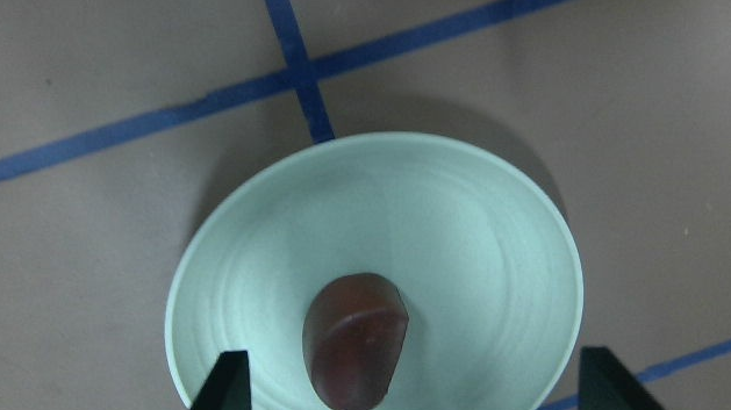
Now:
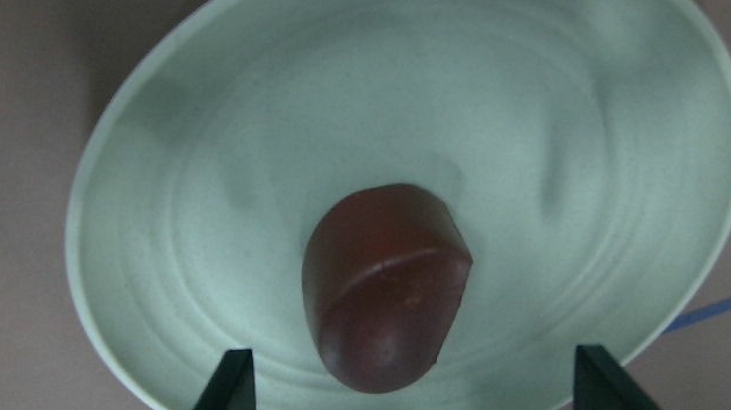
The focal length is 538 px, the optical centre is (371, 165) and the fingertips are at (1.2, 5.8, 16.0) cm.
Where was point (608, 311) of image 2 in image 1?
[516, 376]
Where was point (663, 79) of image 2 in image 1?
[525, 216]
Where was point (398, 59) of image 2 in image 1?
[368, 198]
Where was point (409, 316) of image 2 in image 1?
[368, 351]
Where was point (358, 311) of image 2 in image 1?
[336, 347]
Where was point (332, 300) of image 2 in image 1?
[321, 339]
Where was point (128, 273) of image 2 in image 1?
[194, 321]
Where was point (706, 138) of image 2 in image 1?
[556, 253]
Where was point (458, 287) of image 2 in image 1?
[400, 335]
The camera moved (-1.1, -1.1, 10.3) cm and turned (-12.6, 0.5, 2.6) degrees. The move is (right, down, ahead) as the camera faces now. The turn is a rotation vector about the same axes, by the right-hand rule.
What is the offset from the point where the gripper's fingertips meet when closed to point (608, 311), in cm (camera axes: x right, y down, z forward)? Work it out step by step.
Match in image 1: (516, 376)
Lens distortion: small
With the camera's turn undone = (516, 376) rotated by (12.6, -0.5, -2.6) degrees = (509, 242)
Parallax in x = 509 − 608 = -99 px
Pixels from centre = 509 − 371 = 138 px
Depth = (focal length × move right − pixels from centre × move ahead) / parallax = (538 × (-1.1) − 138 × 10.3) / (-99) = (-591.8 − 1421.4) / (-99) = -2013.2 / (-99) = 20.3 cm
Right of the camera = (x − centre x) × depth / focal length = (608 − 371) × 20.3 / 538 = 8.9 cm
Down from the camera = (y − centre y) × depth / focal length = (311 − 165) × 20.3 / 538 = 5.5 cm
Offset = (right, down, depth) − fingertips = (8.9, 5.5, 20.3) − (1.2, 5.8, 16.0) = (7.7, -0.3, 4.3) cm
Between the fingers? no
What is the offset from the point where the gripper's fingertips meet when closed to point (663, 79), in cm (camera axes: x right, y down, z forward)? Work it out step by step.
Match in image 1: (525, 216)
Lens distortion: small
With the camera's turn undone = (525, 216) rotated by (12.6, -0.5, -2.6) degrees = (520, 90)
Parallax in x = 520 − 663 = -143 px
Pixels from centre = 520 − 371 = 149 px
Depth = (focal length × move right − pixels from centre × move ahead) / parallax = (538 × (-1.1) − 149 × 10.3) / (-143) = (-591.8 − 1534.7) / (-143) = -2126.5 / (-143) = 14.9 cm
Right of the camera = (x − centre x) × depth / focal length = (663 − 371) × 14.9 / 538 = 8.1 cm
Down from the camera = (y − centre y) × depth / focal length = (79 − 165) × 14.9 / 538 = -2.4 cm
Offset = (right, down, depth) − fingertips = (8.1, -2.4, 14.9) − (1.2, 5.8, 16.0) = (6.9, -8.2, -1.1) cm
Between the fingers? no
